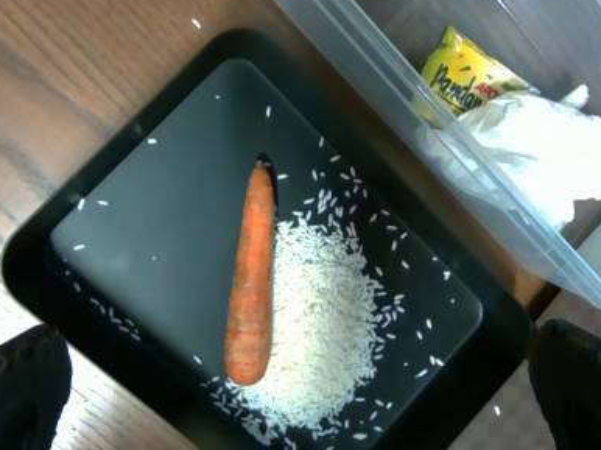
> How far should the end effector advance along its axis to be level with the black tray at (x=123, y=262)? [centimetres] Use a full sentence.
The forward distance from the fingertips along the gripper's axis to the black tray is 17.2 cm.
> am i left of the black tray
no
